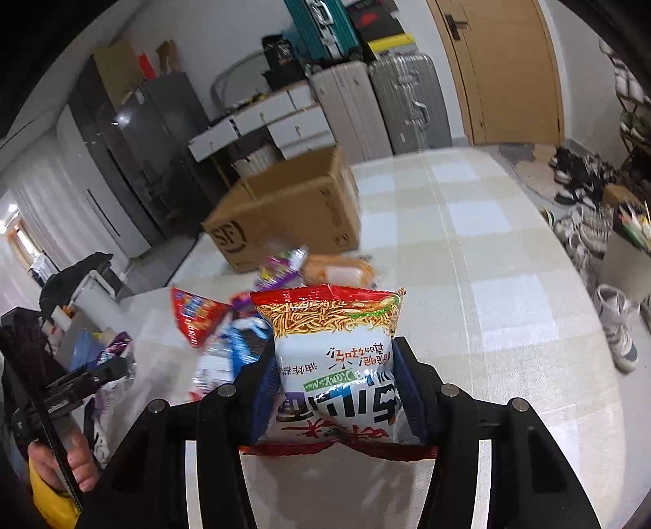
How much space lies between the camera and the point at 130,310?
778mm

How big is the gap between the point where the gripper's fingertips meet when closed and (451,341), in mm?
131

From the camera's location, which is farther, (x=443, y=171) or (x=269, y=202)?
(x=443, y=171)

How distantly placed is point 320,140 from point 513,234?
171.1cm

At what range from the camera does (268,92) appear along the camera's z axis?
5.054ft

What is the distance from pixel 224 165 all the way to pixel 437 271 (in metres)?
2.362

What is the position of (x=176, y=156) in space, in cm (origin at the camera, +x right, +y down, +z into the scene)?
(-151.8, -117.9, 177.5)

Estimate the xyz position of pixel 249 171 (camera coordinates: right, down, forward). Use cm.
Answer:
(-73.0, -91.8, 184.3)

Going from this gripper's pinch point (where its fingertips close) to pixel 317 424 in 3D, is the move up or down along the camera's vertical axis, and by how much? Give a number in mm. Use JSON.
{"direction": "down", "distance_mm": 20}

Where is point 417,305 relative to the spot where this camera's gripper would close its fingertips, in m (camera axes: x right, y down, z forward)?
(0.082, -0.012, 0.122)

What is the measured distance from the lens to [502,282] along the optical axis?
0.225 m

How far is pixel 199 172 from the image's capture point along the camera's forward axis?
1.978m

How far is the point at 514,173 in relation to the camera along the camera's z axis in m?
1.292

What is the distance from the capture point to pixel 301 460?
0.574ft

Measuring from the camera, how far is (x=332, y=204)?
0.997 feet

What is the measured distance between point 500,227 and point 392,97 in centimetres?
148.1

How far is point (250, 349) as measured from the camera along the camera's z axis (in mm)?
211

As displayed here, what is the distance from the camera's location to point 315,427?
0.087 meters

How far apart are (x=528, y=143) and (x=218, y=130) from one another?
273.5 cm

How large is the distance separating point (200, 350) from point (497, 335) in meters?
0.362

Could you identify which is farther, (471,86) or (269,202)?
(471,86)

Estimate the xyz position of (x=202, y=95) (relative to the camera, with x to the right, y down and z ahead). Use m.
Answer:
(-1.410, -1.947, 1.771)

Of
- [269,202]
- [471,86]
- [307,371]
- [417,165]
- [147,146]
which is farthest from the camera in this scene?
[147,146]

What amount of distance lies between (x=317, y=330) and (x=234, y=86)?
267.9 cm

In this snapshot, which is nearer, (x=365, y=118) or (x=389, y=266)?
(x=389, y=266)

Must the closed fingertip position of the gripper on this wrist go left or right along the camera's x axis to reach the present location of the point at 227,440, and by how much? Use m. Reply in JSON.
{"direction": "left", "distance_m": 0.030}

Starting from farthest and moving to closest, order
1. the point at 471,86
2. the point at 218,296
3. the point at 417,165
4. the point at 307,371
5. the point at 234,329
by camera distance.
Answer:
1. the point at 471,86
2. the point at 417,165
3. the point at 218,296
4. the point at 234,329
5. the point at 307,371
